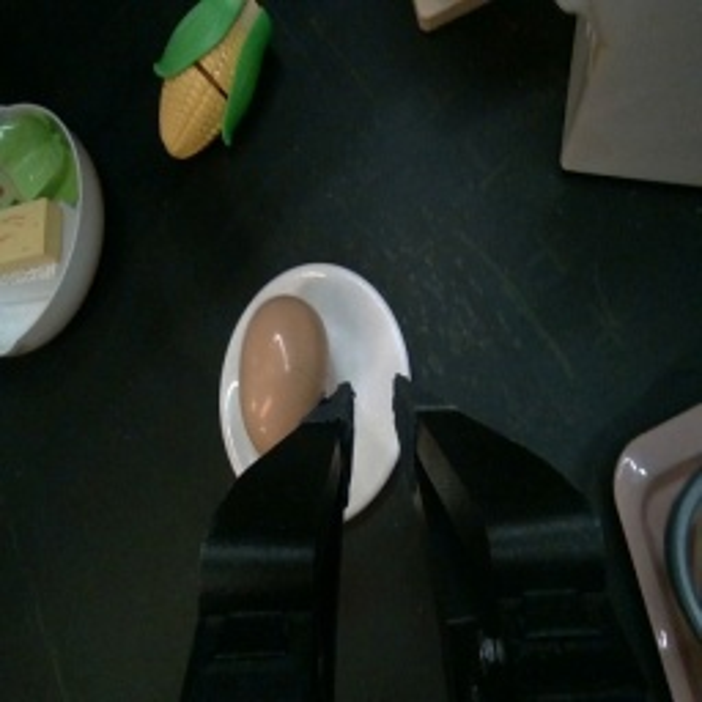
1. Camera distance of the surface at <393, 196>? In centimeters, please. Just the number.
23.5
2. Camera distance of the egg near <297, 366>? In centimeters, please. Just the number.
18.1
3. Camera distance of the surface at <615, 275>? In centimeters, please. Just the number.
20.0
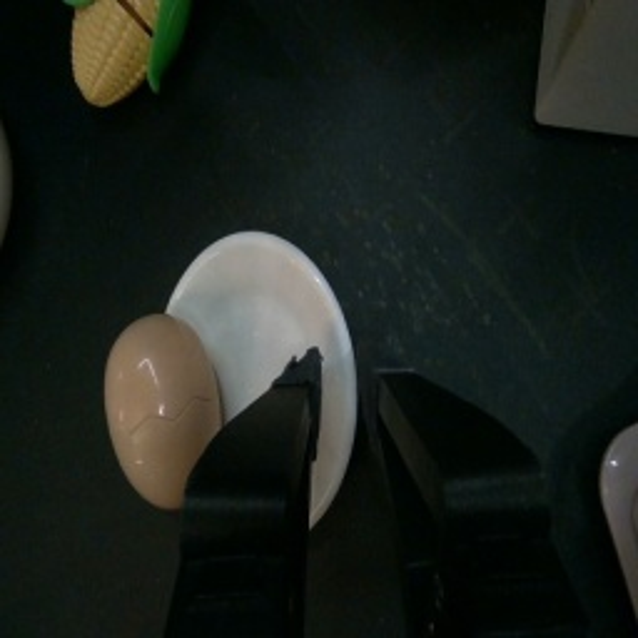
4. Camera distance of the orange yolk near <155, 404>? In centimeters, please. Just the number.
14.3
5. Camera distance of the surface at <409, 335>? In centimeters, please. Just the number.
17.3
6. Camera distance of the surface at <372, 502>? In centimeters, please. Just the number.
16.7
